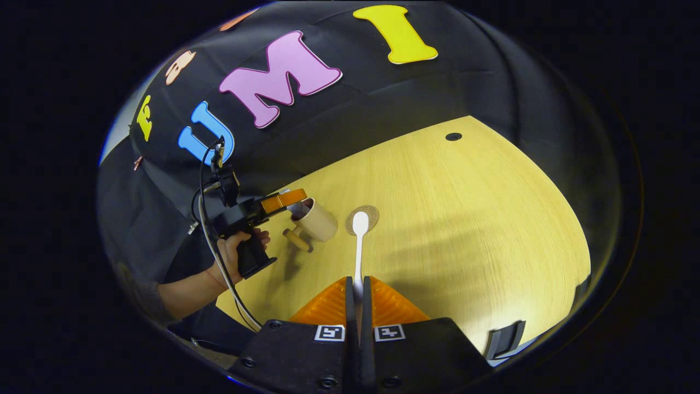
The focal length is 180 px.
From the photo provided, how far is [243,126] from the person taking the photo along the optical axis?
522 mm

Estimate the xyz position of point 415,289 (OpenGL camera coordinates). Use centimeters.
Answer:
(9.7, -14.9, -22.6)

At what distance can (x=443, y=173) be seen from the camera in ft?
1.20

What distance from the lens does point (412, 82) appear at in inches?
16.40

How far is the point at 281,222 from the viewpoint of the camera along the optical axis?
619 mm

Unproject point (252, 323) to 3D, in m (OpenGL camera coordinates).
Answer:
(-0.261, -0.359, -0.302)

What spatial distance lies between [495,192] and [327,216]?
14.33 inches

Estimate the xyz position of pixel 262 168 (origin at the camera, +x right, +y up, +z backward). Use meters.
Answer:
(-0.416, 0.179, -0.735)

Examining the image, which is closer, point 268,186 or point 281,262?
point 281,262

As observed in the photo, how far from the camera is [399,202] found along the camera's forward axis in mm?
381

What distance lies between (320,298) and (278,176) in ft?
2.61

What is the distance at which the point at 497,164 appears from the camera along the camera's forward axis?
284mm

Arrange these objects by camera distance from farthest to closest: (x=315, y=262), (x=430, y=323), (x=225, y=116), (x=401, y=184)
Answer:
1. (x=225, y=116)
2. (x=401, y=184)
3. (x=315, y=262)
4. (x=430, y=323)

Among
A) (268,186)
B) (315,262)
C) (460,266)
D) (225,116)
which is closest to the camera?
(460,266)

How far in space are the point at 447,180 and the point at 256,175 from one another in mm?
807

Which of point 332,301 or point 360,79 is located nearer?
point 332,301

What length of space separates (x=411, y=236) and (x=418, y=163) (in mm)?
247

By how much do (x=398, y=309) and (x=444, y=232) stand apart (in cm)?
22.4

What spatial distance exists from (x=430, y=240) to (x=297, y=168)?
2.163 feet

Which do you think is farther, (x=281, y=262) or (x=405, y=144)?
(x=405, y=144)

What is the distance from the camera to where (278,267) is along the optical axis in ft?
1.44

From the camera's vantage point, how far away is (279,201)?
302 mm

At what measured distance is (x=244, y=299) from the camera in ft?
1.33
